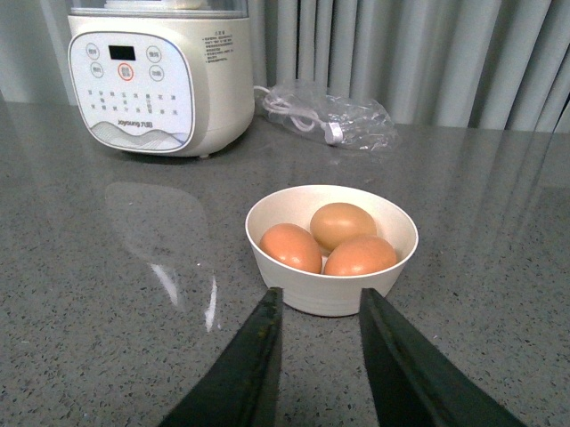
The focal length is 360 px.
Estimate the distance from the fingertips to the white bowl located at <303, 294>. 4.9 inches
